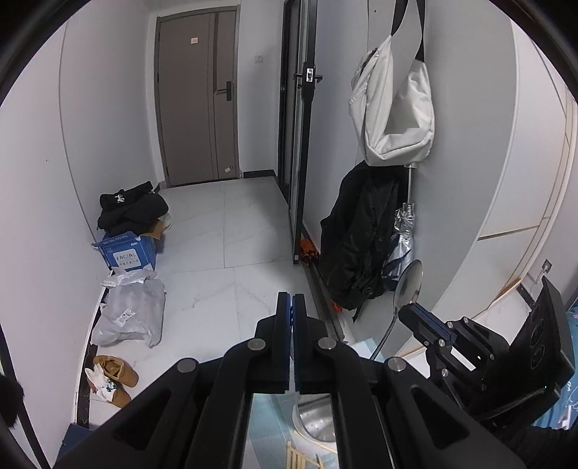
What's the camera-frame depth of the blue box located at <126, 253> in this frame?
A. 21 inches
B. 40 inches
B.
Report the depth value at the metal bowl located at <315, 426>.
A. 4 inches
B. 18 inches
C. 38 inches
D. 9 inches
D.
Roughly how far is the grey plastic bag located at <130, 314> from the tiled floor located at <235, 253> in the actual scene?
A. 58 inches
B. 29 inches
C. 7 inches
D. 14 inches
B.
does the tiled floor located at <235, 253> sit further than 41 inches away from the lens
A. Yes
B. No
A.
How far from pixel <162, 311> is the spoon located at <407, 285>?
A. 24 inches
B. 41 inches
B.
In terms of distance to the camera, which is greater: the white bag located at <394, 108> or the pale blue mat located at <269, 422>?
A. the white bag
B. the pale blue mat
A.
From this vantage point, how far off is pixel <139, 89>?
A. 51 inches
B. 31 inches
A.
